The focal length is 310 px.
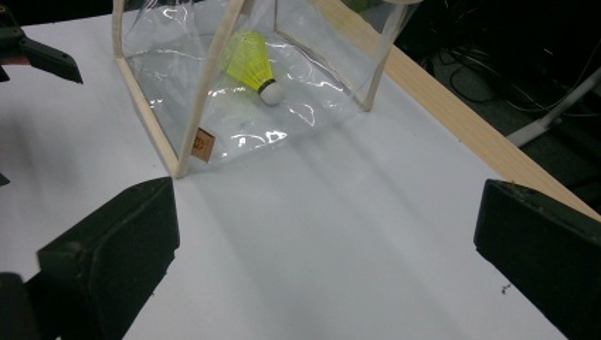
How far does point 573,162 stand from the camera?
131.4 centimetres

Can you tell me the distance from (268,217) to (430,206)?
0.551 ft

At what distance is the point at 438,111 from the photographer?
1.450ft

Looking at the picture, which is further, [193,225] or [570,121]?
[570,121]

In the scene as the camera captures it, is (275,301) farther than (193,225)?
No

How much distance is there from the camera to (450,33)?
5.226 ft

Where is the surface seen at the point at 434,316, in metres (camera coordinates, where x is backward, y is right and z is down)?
(-0.256, 0.113, 0.123)

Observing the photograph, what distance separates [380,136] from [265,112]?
0.139m

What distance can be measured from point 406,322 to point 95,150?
1.068ft

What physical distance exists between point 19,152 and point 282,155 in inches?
9.84

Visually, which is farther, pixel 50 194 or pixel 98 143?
pixel 98 143

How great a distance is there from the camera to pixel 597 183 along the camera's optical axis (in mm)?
1192

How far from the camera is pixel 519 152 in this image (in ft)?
1.365

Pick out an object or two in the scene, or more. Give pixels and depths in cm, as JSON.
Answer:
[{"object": "yellow shuttlecock", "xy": [253, 63], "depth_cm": 35.8}]

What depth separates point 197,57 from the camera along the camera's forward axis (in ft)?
1.312

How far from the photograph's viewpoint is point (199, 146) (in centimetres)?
28.0

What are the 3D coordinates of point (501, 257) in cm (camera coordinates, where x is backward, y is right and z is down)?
(-8.3, 5.4, 2.4)

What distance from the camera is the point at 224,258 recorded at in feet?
0.852
